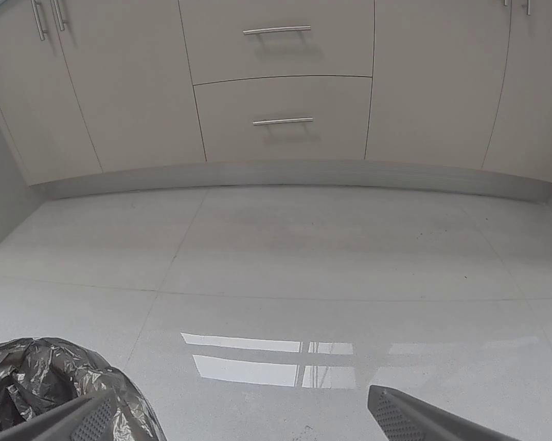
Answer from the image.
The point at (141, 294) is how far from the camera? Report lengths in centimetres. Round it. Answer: Approximately 49 cm.
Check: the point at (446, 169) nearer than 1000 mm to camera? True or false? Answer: true
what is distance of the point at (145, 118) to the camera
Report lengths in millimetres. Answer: Approximately 695 mm.
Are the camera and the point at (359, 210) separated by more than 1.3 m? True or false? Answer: false
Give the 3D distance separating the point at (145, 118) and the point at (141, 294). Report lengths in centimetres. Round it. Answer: The distance is about 50 cm.
